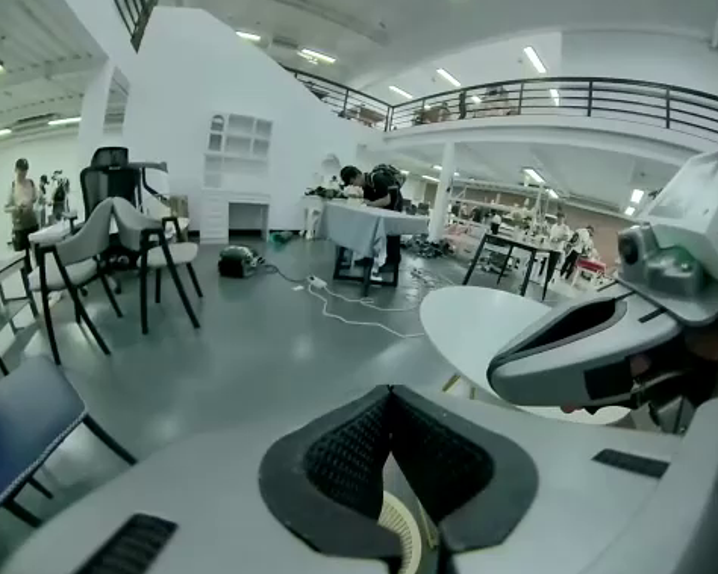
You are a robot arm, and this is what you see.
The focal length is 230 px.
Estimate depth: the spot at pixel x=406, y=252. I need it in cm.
about 423.8 centimetres
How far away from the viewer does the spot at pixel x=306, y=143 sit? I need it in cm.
about 380.9 centimetres
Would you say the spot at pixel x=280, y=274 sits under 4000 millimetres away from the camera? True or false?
true
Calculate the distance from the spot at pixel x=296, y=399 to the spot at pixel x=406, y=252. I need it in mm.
about 3617 millimetres
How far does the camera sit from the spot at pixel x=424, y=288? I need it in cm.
about 256.0 centimetres
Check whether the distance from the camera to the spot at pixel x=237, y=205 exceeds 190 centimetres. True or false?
true
